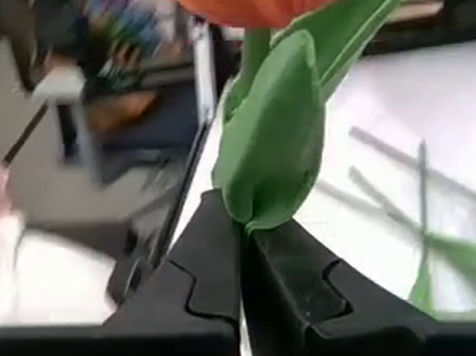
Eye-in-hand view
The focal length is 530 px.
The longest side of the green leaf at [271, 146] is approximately 34 mm.
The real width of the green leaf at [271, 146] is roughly 17 mm.
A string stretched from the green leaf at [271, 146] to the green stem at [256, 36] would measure 19 mm.
